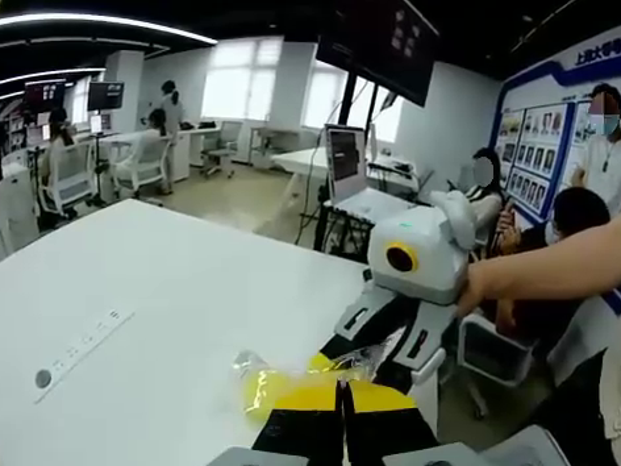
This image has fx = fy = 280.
The surface at (290, 98) is how far from the camera?
Answer:
4.55 m.
What is the distance between the camera and the surface at (507, 410)?
Answer:
0.98 m.
I want to know how far the surface at (520, 138) is from the camera.
Answer:
2.45 m.
The surface at (203, 206) is how far from the camera?
Answer:
3.13 m.
Is the surface at (128, 338) less than 0.89 m out from the lens? Reply YES or NO.
Answer:
YES.
Determine whether the surface at (153, 65) or the surface at (262, 420) is closer to the camera.
Answer:
The surface at (262, 420).
